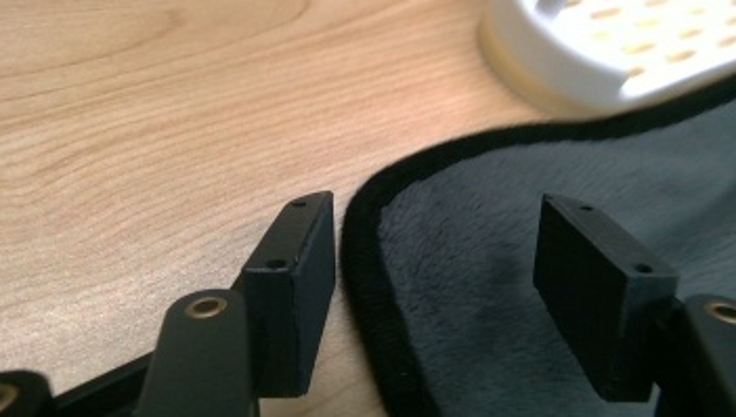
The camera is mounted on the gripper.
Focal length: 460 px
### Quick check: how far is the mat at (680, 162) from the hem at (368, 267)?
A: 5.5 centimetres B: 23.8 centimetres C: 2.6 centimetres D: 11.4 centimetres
D: 11.4 centimetres

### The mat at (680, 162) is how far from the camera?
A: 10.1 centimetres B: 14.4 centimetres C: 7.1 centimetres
B: 14.4 centimetres

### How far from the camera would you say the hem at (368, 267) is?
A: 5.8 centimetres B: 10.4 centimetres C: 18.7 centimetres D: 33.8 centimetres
B: 10.4 centimetres

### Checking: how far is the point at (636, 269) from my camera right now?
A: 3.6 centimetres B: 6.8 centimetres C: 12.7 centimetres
B: 6.8 centimetres

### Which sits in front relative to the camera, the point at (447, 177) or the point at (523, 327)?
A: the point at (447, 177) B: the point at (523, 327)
B: the point at (523, 327)

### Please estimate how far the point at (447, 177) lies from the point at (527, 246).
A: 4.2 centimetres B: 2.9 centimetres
B: 2.9 centimetres

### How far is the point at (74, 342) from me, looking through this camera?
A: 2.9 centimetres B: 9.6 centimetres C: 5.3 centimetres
B: 9.6 centimetres

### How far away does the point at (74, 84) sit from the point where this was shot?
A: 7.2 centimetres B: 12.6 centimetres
B: 12.6 centimetres

